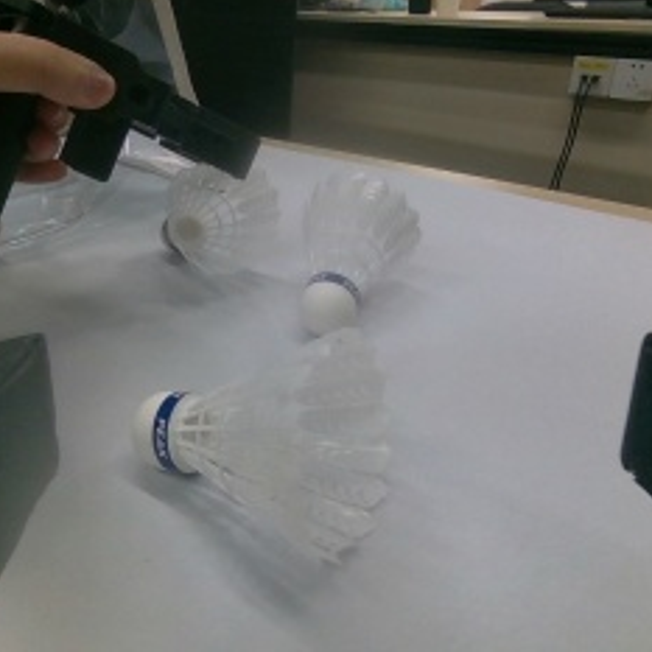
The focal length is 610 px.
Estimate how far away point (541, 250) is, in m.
0.369
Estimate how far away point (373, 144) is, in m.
1.706
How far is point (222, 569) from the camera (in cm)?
16.8
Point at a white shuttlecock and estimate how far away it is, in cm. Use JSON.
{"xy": [362, 219], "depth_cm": 28.9}
